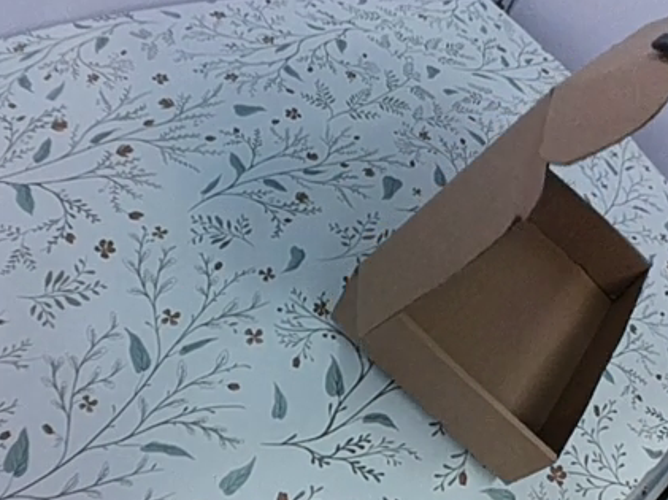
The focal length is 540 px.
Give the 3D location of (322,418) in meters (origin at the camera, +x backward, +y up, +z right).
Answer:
(-0.364, -0.117, -0.008)

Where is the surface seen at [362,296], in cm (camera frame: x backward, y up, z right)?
(-35.7, -3.0, 1.9)

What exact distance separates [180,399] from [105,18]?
45.9cm

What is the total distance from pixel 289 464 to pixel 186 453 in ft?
0.225

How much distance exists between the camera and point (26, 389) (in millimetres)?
319

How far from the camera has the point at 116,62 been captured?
519 millimetres

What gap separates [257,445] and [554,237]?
0.361 meters

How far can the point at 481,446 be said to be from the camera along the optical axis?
13.88 inches

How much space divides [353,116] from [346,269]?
19.2 cm

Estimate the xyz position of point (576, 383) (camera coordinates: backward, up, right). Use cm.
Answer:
(-40.6, -10.9, 20.0)

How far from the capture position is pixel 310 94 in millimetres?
559

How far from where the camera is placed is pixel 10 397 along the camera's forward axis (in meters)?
0.312

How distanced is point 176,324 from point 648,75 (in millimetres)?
330

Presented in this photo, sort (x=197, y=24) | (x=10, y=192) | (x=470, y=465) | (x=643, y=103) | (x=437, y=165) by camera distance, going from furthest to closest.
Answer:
(x=197, y=24)
(x=437, y=165)
(x=10, y=192)
(x=470, y=465)
(x=643, y=103)

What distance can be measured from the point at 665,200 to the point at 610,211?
0.138 m

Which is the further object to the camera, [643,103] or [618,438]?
[618,438]

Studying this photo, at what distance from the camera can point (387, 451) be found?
1.182 feet

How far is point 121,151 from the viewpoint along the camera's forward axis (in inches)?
17.86

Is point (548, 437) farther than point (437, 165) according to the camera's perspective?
No

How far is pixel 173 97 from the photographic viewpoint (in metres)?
0.508

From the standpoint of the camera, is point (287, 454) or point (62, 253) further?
point (62, 253)

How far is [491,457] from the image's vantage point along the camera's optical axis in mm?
352

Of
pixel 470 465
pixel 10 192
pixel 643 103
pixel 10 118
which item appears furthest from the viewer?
pixel 10 118
